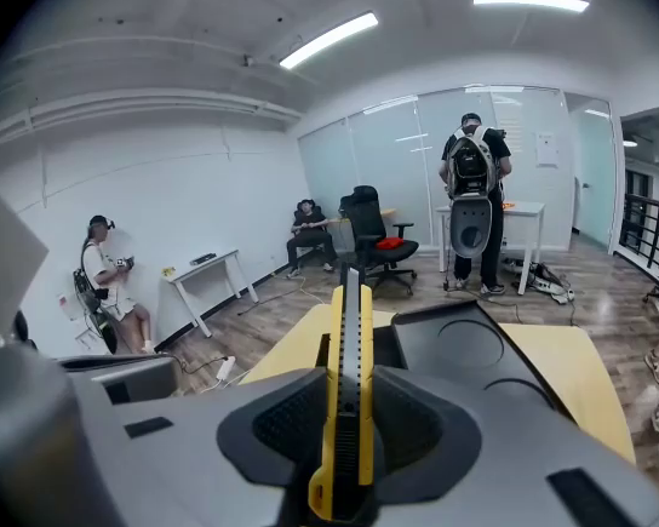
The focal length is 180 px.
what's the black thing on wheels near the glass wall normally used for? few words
Sitting at a desk
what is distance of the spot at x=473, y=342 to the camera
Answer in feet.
0.5 ft.
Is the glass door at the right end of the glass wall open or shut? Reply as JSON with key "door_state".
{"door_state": "open"}
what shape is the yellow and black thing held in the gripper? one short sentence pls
It's long, narrow and straight, like a slim bar.
